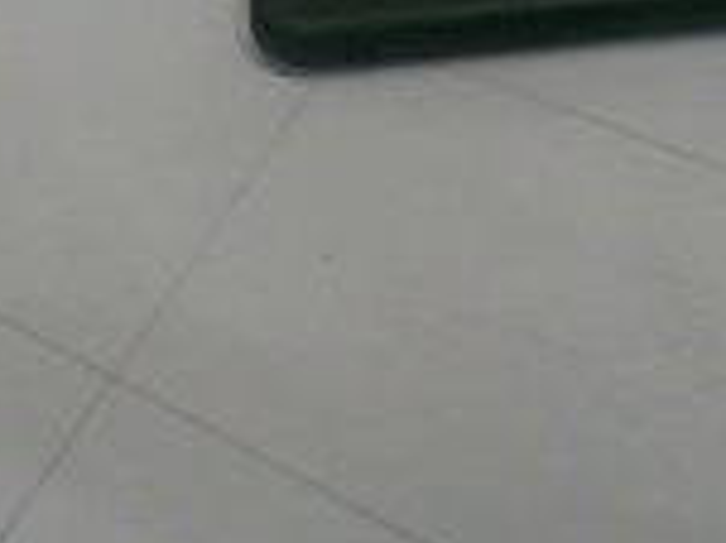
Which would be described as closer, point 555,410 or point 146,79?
point 555,410

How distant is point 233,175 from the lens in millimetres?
215

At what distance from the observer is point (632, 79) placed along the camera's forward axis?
8.70 inches

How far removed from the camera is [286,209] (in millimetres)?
211

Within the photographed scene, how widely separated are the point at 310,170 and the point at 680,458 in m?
0.090

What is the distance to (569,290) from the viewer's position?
0.199 metres

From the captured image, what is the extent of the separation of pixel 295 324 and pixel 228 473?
0.103 feet

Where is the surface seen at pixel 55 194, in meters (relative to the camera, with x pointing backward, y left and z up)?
(-0.216, 0.065, 0.016)

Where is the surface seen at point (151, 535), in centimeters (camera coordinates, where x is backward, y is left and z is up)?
(-18.1, 3.7, -4.7)

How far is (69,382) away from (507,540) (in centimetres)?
8.6

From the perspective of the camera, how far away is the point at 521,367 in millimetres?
192

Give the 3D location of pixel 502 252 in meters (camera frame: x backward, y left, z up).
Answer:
(-0.203, -0.026, 0.004)

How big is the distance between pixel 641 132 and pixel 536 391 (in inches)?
2.39

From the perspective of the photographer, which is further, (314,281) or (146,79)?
(146,79)

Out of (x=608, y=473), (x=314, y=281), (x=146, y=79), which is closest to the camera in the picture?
(x=608, y=473)

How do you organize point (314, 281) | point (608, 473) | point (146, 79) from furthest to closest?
point (146, 79) → point (314, 281) → point (608, 473)

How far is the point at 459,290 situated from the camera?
0.200 meters

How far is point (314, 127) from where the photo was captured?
0.220 m

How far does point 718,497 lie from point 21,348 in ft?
0.425

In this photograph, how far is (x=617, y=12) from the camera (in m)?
0.220

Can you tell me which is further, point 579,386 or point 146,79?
point 146,79

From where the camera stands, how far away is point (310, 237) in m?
0.207

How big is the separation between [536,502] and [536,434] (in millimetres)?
12
